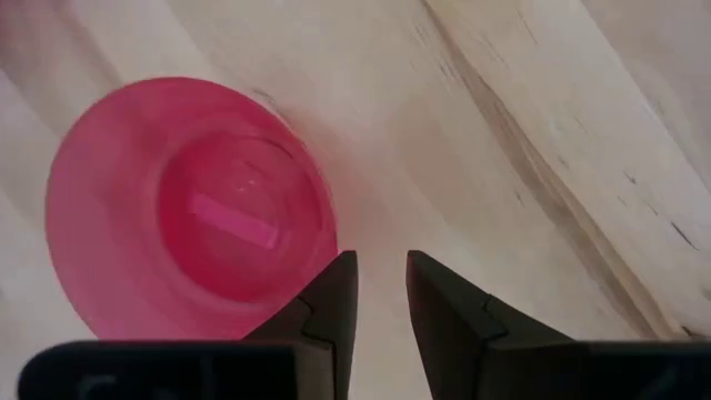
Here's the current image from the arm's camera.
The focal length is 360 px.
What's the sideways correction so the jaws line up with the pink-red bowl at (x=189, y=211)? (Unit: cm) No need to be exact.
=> Left by 9 centimetres
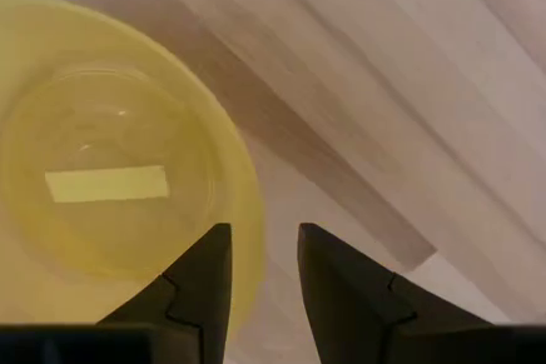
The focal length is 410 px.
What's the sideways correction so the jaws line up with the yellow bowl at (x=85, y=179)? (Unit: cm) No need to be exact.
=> Left by 7 centimetres
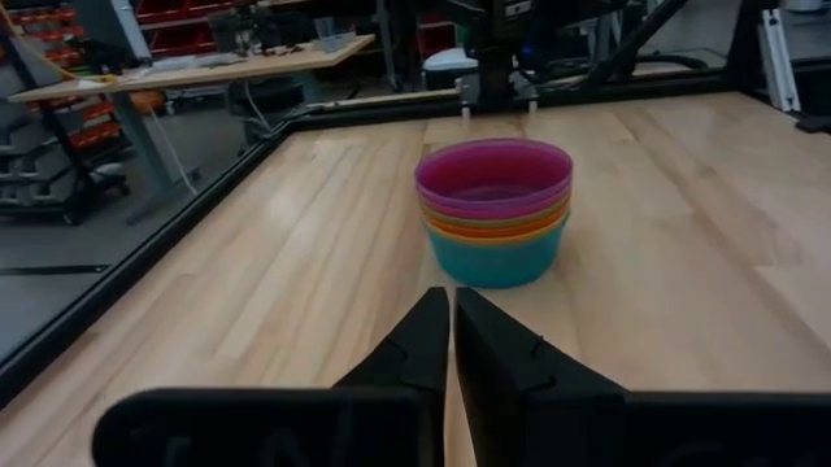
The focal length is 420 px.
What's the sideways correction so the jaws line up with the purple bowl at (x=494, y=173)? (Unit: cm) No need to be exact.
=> Right by 6 centimetres
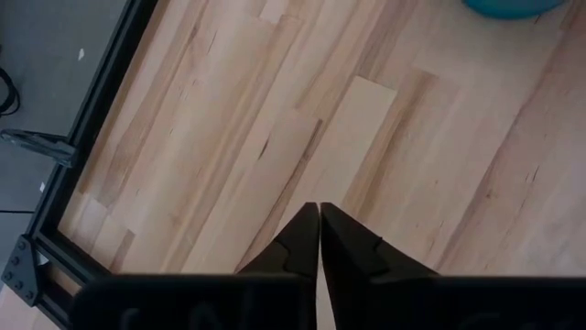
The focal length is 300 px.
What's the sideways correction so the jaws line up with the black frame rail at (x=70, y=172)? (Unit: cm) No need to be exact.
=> Left by 28 centimetres
